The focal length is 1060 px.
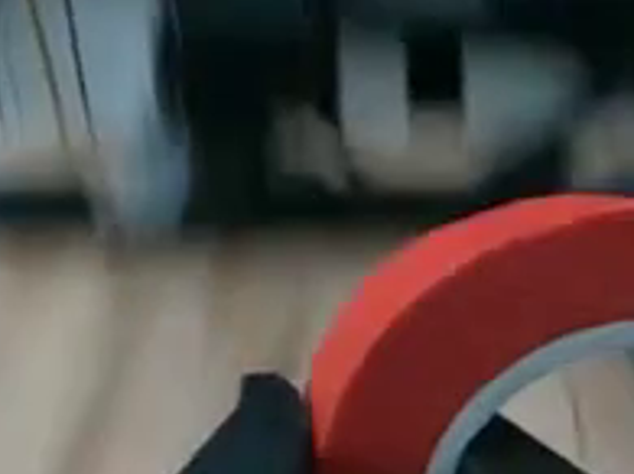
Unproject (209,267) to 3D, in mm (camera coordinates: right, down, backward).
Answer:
(-62, 18, -597)

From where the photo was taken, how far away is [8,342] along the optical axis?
53.2 cm

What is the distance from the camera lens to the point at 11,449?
45.9 centimetres

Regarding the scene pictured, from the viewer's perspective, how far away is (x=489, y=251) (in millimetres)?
88

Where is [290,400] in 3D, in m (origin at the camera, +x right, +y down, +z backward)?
(-0.003, 0.016, -0.102)

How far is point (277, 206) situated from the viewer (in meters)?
0.64

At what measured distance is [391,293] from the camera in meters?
0.09

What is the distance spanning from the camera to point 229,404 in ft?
1.59

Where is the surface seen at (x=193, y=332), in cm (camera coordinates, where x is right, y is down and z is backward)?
(-6.4, 4.9, -53.8)

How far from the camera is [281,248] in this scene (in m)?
0.62

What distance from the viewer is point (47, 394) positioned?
49.2cm

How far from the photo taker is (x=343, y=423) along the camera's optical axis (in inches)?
3.45
